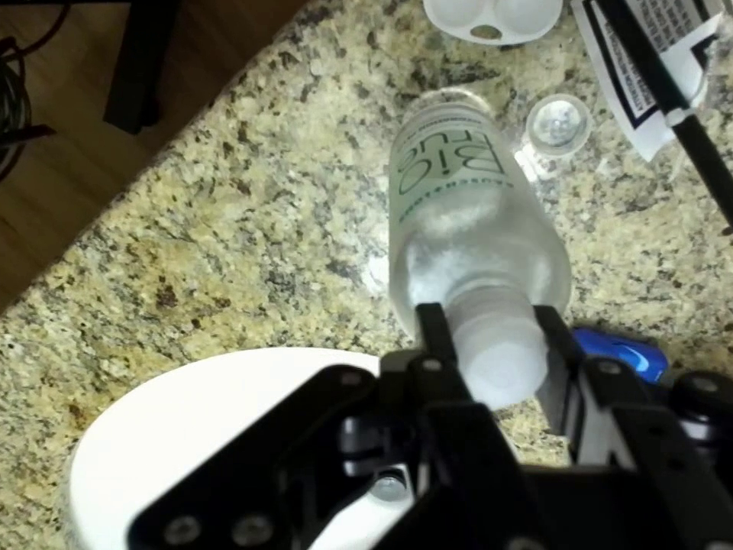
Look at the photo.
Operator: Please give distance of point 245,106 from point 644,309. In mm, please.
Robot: The real-world distance between point 245,106 and point 644,309 is approximately 253 mm.
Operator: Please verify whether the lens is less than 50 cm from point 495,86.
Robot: Yes
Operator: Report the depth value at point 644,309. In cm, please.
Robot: Point 644,309 sits 32 cm from the camera.
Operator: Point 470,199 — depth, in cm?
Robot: Measured from the camera, point 470,199 is 18 cm away.
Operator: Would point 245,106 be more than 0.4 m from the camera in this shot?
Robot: No
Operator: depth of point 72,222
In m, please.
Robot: Along the camera's viewing axis, point 72,222 is 1.38 m out.
